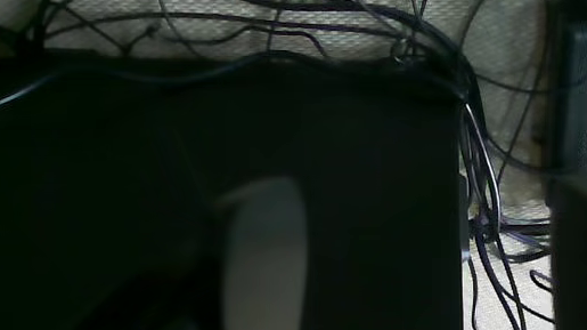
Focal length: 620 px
Input: The spot at (271, 47) is how far from the point seen at (340, 274)? Use a full sentence.
Output: The 3D distance between the point seen at (340, 274) and the spot at (271, 47) comes to 367 mm.
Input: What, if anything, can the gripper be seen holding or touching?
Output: Nothing that can be clearly seen.
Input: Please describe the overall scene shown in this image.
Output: The image is dominated by a large, very dark, roughly rectangular area, with a blurred pale elongated shape near the bottom centre. Numerous dark cables run along the top and down the right side, over a light, textured surface. The lighting is dim and much of the detail in the dark area cannot be made out.
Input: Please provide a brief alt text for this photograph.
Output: A dim, blurry view of a large dark surface bordered by tangled cables on a pale textured background.
Input: Depth-wise, the point seen at (340, 274) or the spot at (384, 38): which comes first? Use a full sentence.
Output: Comparing the point seen at (340, 274) and the spot at (384, 38), the smaller distance from the camera belongs to the point seen at (340, 274).
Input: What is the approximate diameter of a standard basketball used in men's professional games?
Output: A standard men's professional basketball is approximately 24 centimetres in diameter.
Input: Give the depth of the spot at (367, 62) relative to the camera. Use a full sentence.
Output: The camera is separated from the spot at (367, 62) by 671 mm.
Input: Estimate the camera's range to the spot at (364, 130). Use a full sentence.
Output: Along the camera's viewing axis, the spot at (364, 130) is 546 mm out.
